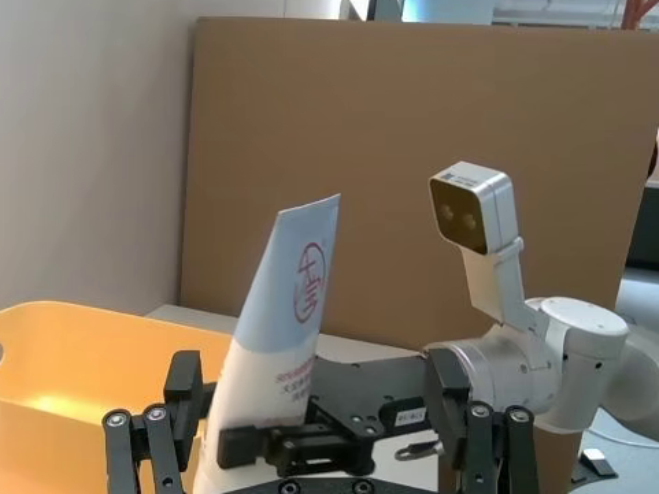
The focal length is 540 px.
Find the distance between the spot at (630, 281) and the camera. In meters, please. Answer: Approximately 3.683 meters.
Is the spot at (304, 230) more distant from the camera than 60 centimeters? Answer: No.
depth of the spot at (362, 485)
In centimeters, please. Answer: Approximately 13.7 centimeters.
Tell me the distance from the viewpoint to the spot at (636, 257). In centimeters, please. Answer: Approximately 282.1 centimeters.
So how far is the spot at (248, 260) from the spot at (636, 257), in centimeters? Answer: Approximately 252.4 centimeters.
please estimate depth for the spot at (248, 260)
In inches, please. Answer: Approximately 37.7 inches.
